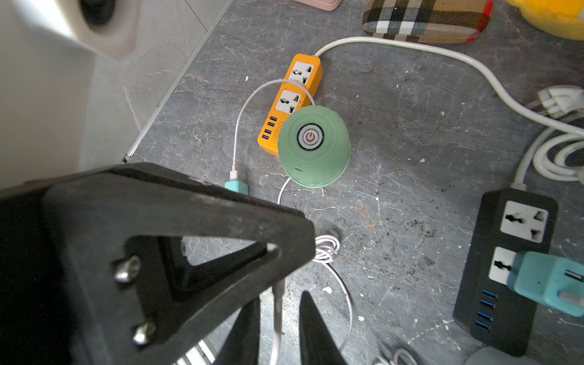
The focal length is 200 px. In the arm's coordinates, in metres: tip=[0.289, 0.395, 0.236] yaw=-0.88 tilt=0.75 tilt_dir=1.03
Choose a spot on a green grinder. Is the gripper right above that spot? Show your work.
Green grinder: pixel (314, 145)
Spot straight below the gripper: (325, 256)
Gap right in the picture ≈ 0.003 m
Gap up in the picture ≈ 0.115 m
Picture right, in the arm's axes = (cos(yaw), sin(yaw)) = (cos(-0.88), sin(-0.88)) = (0.637, -0.771)
Picture up, in the arm's axes = (-sin(yaw), cos(yaw)) = (0.771, 0.637)
Move = gap right · picture right + gap up · picture up = 0.003 · (0.637, -0.771) + 0.115 · (0.771, 0.637) = (0.091, 0.071) m
Target = tip + move = (0.289, 0.395) + (0.091, 0.071) = (0.380, 0.466) m
Length of the move = √(0.091² + 0.071²) = 0.115 m
Lined up (within 0.02 m)? 0.115 ≥ 0.02, so no
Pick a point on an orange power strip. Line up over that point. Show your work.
Orange power strip: pixel (296, 90)
Spot straight below the gripper: (325, 256)
Gap right in the picture ≈ -0.035 m
Gap up in the picture ≈ 0.239 m
Picture right, in the arm's axes = (cos(yaw), sin(yaw)) = (cos(-0.88), sin(-0.88)) = (0.637, -0.771)
Picture up, in the arm's axes = (-sin(yaw), cos(yaw)) = (0.771, 0.637)
Move = gap right · picture right + gap up · picture up = -0.035 · (0.637, -0.771) + 0.239 · (0.771, 0.637) = (0.162, 0.179) m
Target = tip + move = (0.289, 0.395) + (0.162, 0.179) = (0.451, 0.574) m
Length of the move = √(0.162² + 0.179²) = 0.241 m
Lined up already (within 0.02 m)? 0.241 ≥ 0.02, so no
